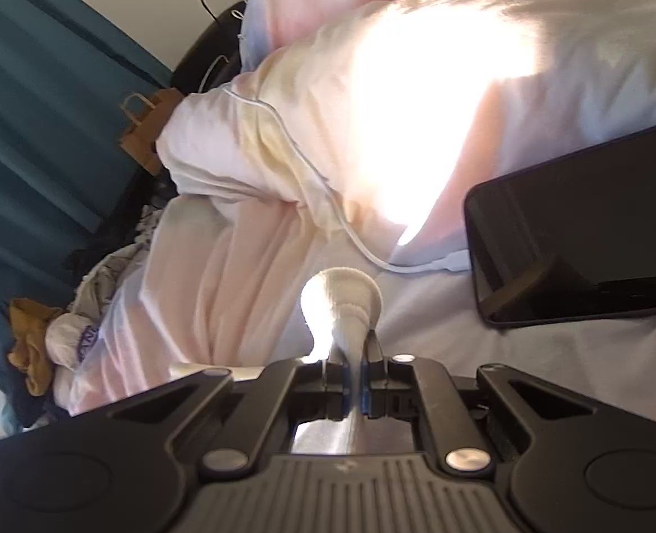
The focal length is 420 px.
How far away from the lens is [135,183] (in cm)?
161.8

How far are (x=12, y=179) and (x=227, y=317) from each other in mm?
1597

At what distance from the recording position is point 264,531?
46mm

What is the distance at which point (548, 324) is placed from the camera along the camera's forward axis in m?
0.16

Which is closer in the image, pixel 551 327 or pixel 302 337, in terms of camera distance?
pixel 551 327

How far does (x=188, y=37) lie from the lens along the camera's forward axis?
1.60 metres

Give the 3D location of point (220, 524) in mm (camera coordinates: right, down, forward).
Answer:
(-15, 34, 47)

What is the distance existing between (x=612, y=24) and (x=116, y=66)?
2084mm

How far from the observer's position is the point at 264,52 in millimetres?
507

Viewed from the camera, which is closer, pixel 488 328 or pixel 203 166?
pixel 488 328

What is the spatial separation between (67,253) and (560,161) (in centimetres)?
173.9

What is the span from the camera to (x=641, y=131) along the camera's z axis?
4.65 inches

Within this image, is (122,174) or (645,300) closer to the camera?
(645,300)

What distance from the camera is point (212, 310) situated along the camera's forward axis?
324mm

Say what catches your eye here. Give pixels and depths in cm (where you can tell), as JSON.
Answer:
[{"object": "brown paper bag", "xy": [149, 127], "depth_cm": 126.8}, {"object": "white cable", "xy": [308, 169]}, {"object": "black phone", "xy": [621, 225], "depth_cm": 13.1}, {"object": "sunlit pillow", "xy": [396, 91], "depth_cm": 20.6}, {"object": "pale pink bedding", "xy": [240, 253], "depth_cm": 35.0}]

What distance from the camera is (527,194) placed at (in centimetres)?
16.6

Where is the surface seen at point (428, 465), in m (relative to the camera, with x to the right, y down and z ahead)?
(0.015, 0.031, 0.058)

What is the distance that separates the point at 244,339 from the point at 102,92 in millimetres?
1838
